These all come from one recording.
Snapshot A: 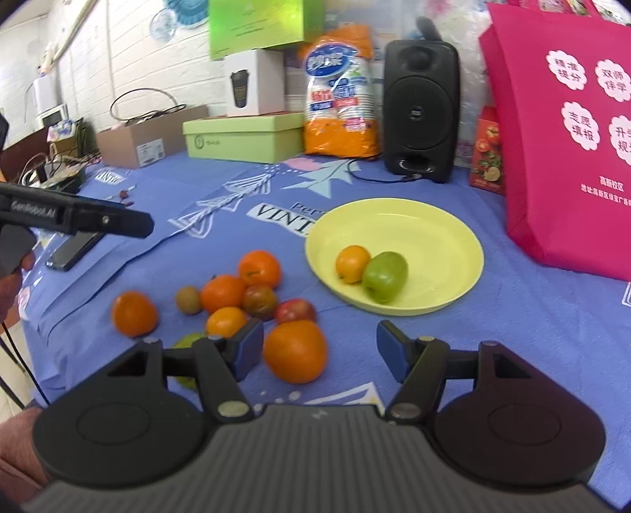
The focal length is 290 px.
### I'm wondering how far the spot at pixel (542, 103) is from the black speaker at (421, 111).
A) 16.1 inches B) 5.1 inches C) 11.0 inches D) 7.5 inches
D

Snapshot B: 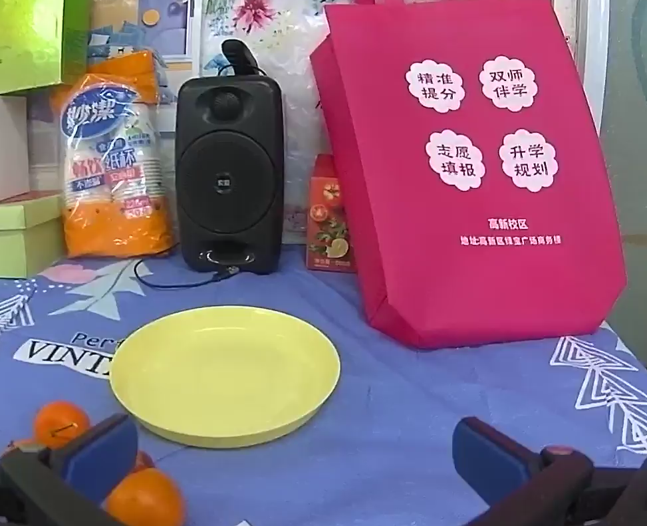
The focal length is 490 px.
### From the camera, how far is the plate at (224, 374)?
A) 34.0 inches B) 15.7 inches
B

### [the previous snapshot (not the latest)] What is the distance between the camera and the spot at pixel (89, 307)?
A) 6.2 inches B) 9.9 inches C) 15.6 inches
B

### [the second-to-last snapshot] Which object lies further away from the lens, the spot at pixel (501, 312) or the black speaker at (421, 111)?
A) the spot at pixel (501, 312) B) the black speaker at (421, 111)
B

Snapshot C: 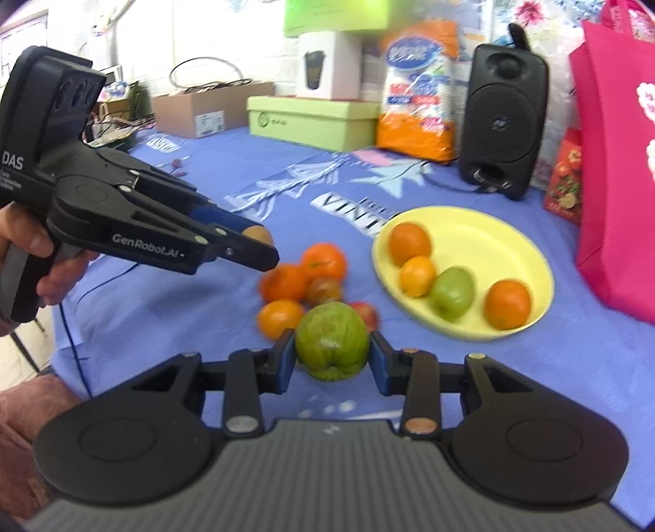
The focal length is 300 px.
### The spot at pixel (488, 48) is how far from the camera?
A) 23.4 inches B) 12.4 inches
B

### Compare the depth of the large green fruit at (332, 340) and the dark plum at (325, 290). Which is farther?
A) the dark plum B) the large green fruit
A

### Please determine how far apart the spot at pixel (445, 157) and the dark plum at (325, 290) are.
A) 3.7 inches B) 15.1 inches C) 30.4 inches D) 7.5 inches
B

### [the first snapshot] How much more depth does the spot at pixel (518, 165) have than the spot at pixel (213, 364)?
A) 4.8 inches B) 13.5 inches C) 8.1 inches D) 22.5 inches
C

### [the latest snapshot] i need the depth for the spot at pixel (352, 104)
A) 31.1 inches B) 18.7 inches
B

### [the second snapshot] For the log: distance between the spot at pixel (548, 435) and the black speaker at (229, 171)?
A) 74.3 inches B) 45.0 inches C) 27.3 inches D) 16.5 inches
D

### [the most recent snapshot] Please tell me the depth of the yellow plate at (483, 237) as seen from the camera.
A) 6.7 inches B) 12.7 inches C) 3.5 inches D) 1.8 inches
B

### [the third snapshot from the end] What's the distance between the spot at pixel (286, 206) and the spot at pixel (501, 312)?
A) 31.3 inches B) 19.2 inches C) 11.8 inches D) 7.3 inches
C

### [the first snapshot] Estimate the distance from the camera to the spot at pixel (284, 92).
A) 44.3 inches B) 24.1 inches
B

